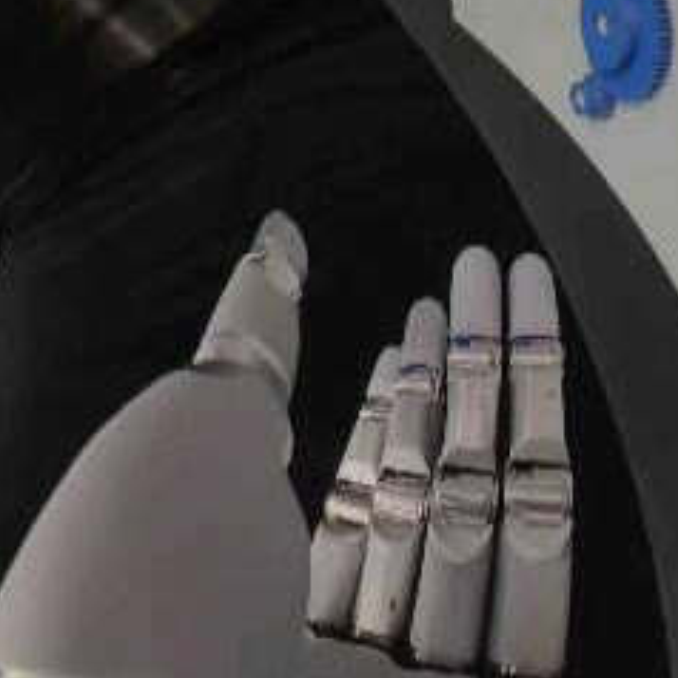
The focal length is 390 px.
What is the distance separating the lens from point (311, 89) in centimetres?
112.9

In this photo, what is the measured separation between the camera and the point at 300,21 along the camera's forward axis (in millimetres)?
1261

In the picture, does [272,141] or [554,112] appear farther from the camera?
[272,141]

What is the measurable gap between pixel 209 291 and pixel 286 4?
939 millimetres

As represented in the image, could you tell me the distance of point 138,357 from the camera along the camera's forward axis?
0.865 metres

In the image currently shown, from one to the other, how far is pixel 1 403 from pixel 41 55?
99.8cm

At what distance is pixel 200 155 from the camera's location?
113.1 centimetres

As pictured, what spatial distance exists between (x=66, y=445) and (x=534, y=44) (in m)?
1.079

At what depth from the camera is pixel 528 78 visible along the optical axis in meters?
0.260

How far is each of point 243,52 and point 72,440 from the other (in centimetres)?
118.3

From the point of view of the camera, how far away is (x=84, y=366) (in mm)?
900

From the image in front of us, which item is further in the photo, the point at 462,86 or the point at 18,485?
the point at 18,485

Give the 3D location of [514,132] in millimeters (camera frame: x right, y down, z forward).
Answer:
(156, -146, 313)

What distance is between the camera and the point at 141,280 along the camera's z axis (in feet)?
3.185

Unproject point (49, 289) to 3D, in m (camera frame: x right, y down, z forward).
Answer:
(-0.975, -0.172, 1.085)

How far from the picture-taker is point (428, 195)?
2.854 feet

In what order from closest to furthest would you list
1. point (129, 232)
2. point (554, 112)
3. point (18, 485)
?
point (554, 112)
point (18, 485)
point (129, 232)

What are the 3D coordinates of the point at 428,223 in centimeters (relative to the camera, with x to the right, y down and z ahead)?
(19.7, -20.3, 83.7)

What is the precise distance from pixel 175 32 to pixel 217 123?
0.356m

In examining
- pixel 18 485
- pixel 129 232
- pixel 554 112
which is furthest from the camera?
pixel 129 232

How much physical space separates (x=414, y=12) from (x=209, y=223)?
27.99 inches

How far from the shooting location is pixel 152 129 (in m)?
1.286

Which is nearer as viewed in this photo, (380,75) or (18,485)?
(18,485)
